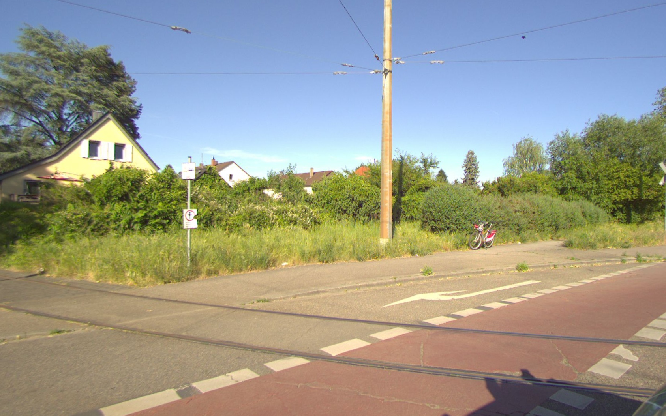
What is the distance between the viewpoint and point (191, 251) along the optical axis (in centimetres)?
941

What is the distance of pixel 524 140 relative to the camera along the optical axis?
5237 centimetres

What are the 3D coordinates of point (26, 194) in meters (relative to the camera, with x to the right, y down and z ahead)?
(-19.03, -0.78, 24.98)

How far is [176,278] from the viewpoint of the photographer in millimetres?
8141

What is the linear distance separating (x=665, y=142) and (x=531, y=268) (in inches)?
1217

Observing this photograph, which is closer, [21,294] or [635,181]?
[21,294]

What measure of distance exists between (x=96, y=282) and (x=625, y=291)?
10999mm

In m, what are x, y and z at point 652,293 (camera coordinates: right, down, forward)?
(6.29, 1.63, 7.51)

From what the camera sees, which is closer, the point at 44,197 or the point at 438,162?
the point at 44,197

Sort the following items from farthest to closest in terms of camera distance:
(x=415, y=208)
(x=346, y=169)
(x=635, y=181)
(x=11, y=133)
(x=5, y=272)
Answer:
(x=11, y=133), (x=635, y=181), (x=346, y=169), (x=415, y=208), (x=5, y=272)

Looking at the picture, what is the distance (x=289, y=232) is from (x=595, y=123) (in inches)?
1407

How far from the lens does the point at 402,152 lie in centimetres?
2352

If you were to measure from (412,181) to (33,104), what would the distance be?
107 feet

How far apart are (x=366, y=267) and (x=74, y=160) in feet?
90.0

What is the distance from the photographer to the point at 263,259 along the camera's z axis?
9311 millimetres

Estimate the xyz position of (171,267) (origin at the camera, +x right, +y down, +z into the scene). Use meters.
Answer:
(-3.40, 1.21, 8.39)

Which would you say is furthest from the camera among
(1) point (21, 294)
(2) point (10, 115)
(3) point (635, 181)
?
(2) point (10, 115)

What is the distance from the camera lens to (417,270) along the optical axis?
32.4 ft

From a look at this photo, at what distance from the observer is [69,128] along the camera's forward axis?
3907 centimetres

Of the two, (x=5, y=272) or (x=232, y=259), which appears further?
(x=5, y=272)

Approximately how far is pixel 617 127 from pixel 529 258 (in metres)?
30.3

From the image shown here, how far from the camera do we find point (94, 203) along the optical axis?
497 inches

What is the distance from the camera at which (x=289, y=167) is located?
20.5 meters
